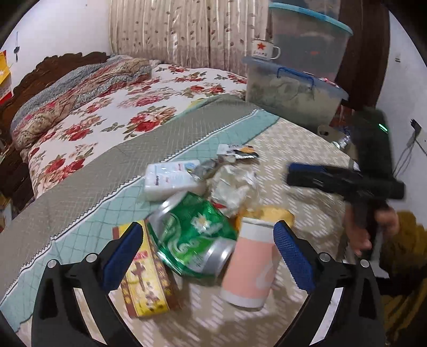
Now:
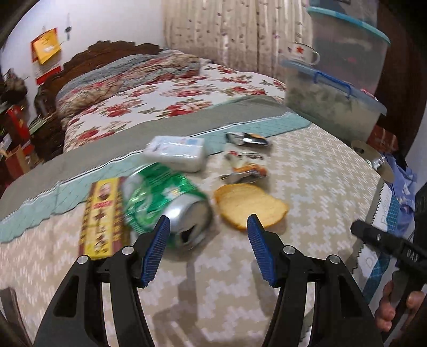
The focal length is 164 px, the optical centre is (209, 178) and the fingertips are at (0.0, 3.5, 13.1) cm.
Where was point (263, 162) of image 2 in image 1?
[254, 171]
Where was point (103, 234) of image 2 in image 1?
[151, 290]
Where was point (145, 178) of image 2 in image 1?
[173, 215]
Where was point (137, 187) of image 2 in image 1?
[166, 226]
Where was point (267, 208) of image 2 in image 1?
[276, 217]
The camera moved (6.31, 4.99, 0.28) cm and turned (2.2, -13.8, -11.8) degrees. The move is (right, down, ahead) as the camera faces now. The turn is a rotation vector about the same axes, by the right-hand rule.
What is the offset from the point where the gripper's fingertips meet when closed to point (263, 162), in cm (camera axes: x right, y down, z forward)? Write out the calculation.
Same point in image 1: (254, 171)
Lens distortion: small
With the camera's turn undone = (254, 171) rotated by (-2.2, 13.8, 11.8) degrees = (300, 192)
Disparity in x = 300 − 263 = 37 px
Pixels from centre = 300 − 209 = 91 px
Depth = (focal length × move right − pixels from centre × move ahead) ÷ disparity = (164 × 6.31 − 91 × 0.28) ÷ 37 = (1034.84 − 25.48) ÷ 37 = 1009.36 ÷ 37 = 27.3 cm
Right of the camera ≈ 9.4 cm
Down from the camera ≈ -2.8 cm
Offset = (right, down, depth) − fingertips = (9.4, -2.8, 27.3) − (0.0, 3.5, 13.1) = (9.4, -6.3, 14.2) cm
If I closed now, would that point be between the fingertips? no
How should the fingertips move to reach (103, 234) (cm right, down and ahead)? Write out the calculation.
Same point in image 1: (151, 290)
Lens distortion: too large to triangulate
Depth ≈ 14.5 cm
Right of the camera ≈ -11.6 cm
Down from the camera ≈ 6.0 cm
Offset = (right, down, depth) − fingertips = (-11.6, 6.0, 14.5) − (0.0, 3.5, 13.1) = (-11.6, 2.5, 1.4) cm
If I closed now, would that point be between the fingertips? no
